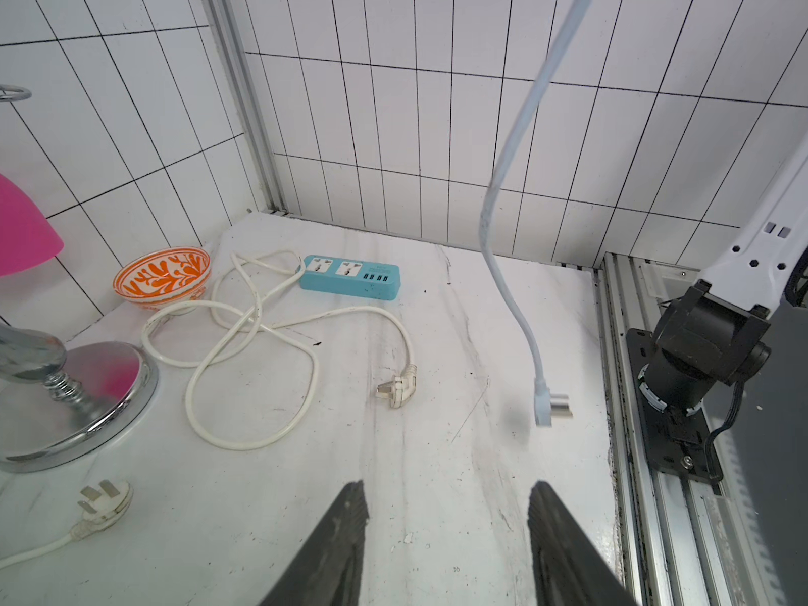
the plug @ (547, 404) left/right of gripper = right
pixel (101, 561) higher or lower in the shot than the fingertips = lower
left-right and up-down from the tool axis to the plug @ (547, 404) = right by 0.116m; down by 0.170m
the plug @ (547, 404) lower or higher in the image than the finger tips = higher
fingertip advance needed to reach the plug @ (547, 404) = 0.222m
